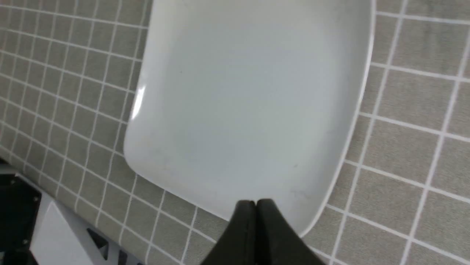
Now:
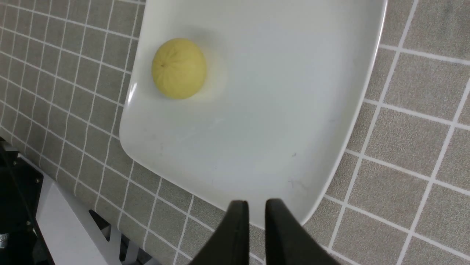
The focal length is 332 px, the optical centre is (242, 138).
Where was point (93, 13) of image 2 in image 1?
[96, 36]
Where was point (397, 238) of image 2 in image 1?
[397, 244]
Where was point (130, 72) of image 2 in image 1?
[133, 91]
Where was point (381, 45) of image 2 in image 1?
[371, 63]
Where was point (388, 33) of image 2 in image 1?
[377, 52]
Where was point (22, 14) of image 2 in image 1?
[23, 39]
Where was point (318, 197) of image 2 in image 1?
[319, 206]
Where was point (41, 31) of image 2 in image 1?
[43, 55]
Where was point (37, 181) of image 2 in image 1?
[35, 199]
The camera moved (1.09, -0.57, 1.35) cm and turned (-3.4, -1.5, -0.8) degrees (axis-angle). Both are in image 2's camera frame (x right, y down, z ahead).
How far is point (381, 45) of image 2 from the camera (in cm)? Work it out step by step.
Same point in image 1: (371, 63)
Lens distortion: small
Corrected for the turn = (371, 63) rotated by (3.4, 1.5, 0.8) degrees = (384, 43)
Disparity in x = 384 - 381 = 3 px, too small to triangulate
Depth by eye ≈ 24.8 cm
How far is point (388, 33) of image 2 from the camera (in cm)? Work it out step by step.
Same point in image 1: (377, 52)
Lens distortion: small
Corrected for the turn = (377, 52) rotated by (3.4, 1.5, 0.8) degrees = (391, 32)
Disparity in x = 391 - 388 = 3 px, too small to triangulate
Depth by eye ≈ 24.6 cm
